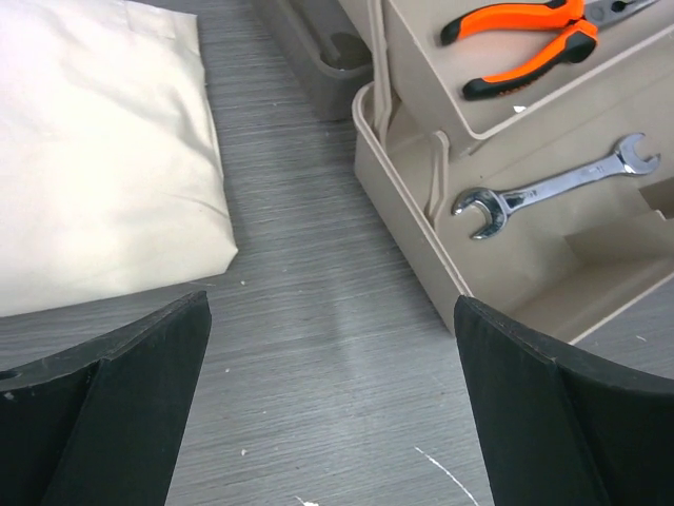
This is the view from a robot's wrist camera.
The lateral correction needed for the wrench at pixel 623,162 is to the right.
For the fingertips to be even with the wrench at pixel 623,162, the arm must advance 245 millimeters.
